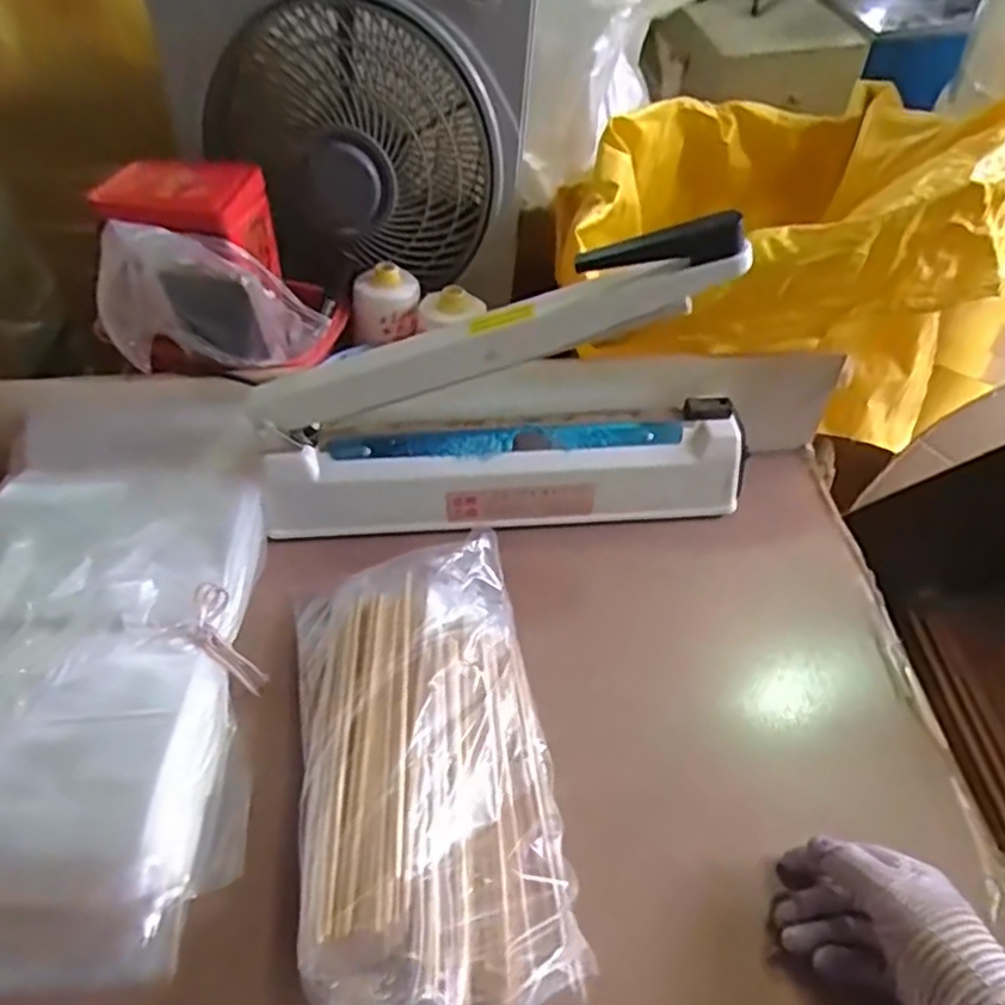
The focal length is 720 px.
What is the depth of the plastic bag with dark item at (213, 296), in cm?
61.9
